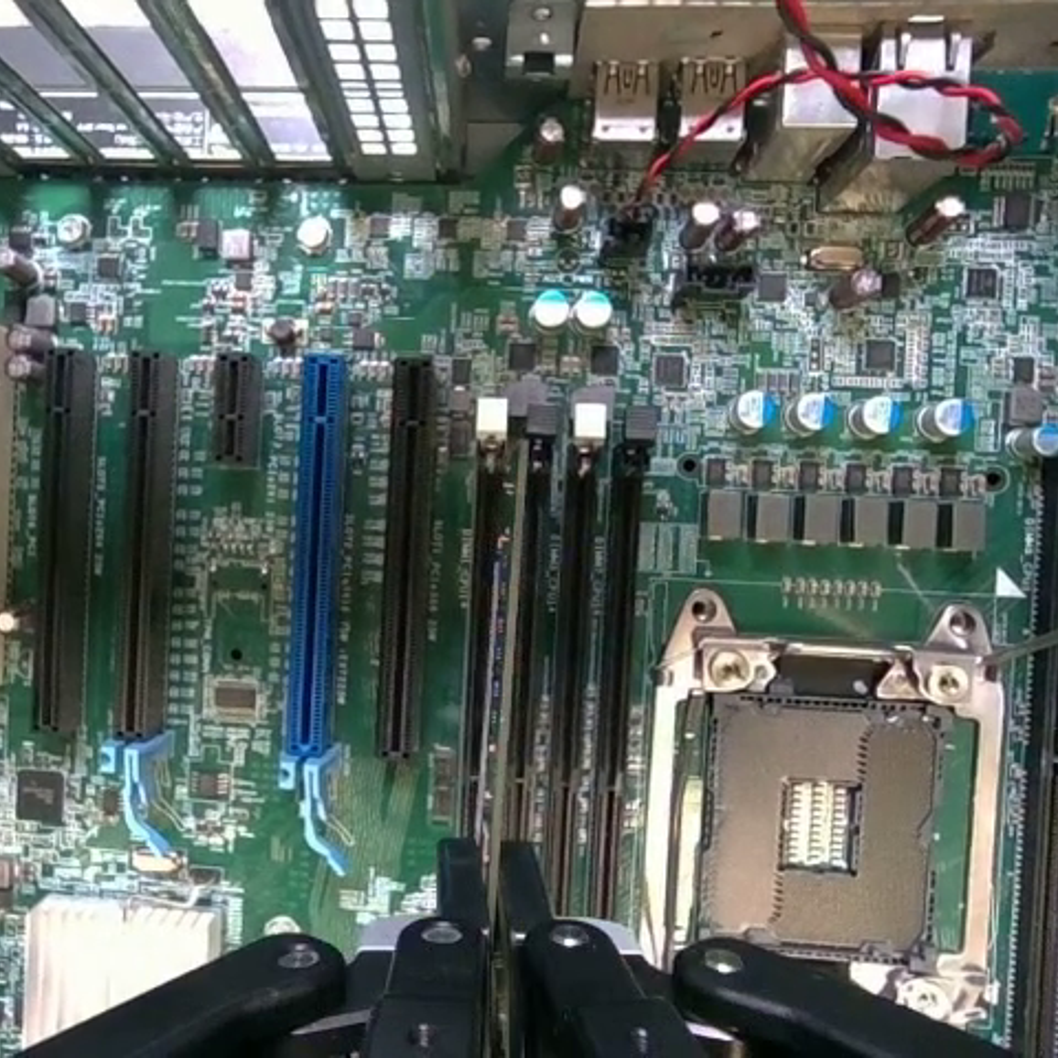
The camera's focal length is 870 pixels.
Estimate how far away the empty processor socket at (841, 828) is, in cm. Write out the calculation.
Actual span: about 4.9 cm
Opposite edges: (707, 814), (926, 837)
Span in pixels = sqrt((926 - 707)^2 + (837 - 814)^2) = 220 px
Distance from the camera = focal length * actual span / span in pixels = 870 * 4.9 / 220 = 19.4 cm
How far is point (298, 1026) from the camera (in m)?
0.087
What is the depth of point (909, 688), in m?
0.193
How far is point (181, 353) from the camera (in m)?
0.208
